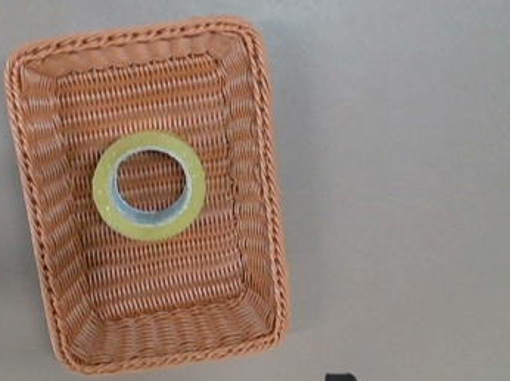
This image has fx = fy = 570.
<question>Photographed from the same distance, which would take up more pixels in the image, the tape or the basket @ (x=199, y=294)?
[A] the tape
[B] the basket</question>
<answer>[B]</answer>
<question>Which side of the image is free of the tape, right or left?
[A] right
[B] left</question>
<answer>[A]</answer>
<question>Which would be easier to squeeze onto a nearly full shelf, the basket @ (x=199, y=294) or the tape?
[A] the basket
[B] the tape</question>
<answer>[B]</answer>
